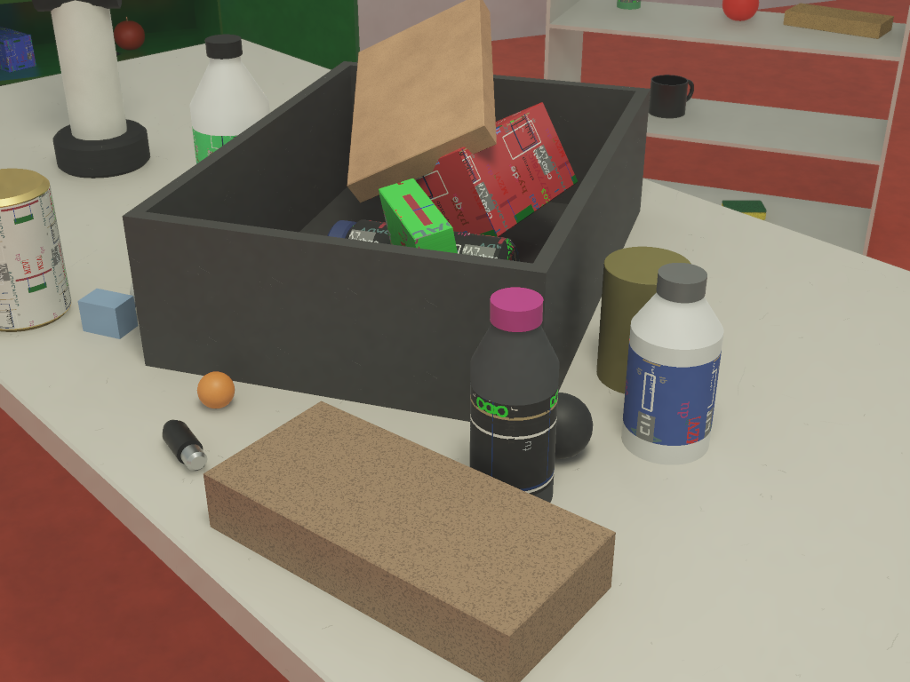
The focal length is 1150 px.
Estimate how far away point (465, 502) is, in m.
0.644
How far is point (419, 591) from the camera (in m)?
0.584
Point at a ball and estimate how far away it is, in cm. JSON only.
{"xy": [215, 390], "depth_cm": 78.7}
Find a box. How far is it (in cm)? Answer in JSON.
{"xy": [414, 540], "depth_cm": 61.5}
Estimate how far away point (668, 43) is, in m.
3.966
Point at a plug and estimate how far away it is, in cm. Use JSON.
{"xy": [184, 445], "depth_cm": 73.7}
